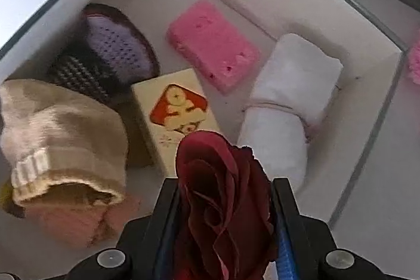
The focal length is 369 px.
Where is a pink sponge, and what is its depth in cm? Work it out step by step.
Location: (215, 44)
Edges: (183, 12), (245, 80)
Size in pixels = √((245 − 183)² + (80 − 12)²) = 92 px
True size ≈ 7.4 cm
Depth = focal length × true size ÷ size in pixels = 369 × 7.4 ÷ 92 = 29.7 cm
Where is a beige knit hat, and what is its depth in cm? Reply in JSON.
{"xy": [62, 146], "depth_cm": 16.8}
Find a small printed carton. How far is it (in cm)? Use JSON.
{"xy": [176, 114], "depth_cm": 25.3}
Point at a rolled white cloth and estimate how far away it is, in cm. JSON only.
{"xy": [292, 98], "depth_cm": 25.9}
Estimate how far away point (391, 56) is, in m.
0.257
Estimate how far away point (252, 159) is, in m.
0.110
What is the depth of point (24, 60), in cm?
19.6
